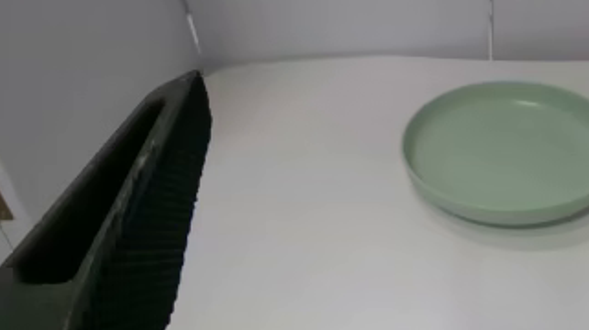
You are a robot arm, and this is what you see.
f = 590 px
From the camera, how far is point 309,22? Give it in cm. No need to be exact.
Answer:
Depth: 79 centimeters.
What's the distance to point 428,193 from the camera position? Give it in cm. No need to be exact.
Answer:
Around 51 centimeters.
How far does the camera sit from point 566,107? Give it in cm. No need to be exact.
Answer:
Roughly 59 centimeters.
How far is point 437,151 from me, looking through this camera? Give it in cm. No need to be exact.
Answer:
58 centimeters from the camera.
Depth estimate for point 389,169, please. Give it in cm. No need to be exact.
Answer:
It's about 59 centimeters away.
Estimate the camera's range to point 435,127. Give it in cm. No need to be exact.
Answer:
61 centimeters from the camera.
